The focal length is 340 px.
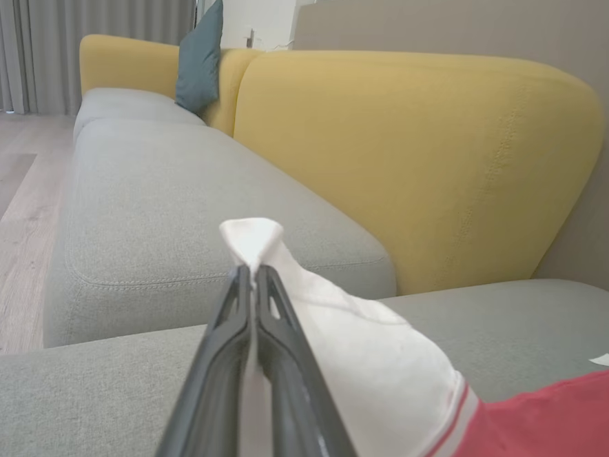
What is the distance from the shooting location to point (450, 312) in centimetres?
41.6

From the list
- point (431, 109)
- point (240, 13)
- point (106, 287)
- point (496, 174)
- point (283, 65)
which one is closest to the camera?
point (106, 287)

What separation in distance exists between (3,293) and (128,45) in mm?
2073

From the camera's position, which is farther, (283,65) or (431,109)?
(283,65)

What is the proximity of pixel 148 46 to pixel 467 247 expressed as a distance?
2496mm

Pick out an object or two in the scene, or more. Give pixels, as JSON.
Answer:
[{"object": "white sleeve", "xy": [362, 342]}]

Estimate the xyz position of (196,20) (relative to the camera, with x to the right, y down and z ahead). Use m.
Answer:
(-0.988, -1.924, 3.056)

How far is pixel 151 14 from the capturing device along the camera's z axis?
9.406 ft

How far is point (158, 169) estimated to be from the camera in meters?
0.694

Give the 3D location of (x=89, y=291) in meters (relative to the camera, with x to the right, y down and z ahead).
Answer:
(-0.261, 0.077, 0.373)

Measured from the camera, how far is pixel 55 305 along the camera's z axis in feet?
1.248

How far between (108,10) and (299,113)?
2.819 meters

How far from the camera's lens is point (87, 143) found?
879mm

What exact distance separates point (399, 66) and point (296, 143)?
1.146 feet

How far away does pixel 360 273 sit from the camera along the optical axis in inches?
22.93

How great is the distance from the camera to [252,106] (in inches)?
50.00

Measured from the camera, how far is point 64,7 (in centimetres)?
251.6

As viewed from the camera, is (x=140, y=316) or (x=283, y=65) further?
(x=283, y=65)
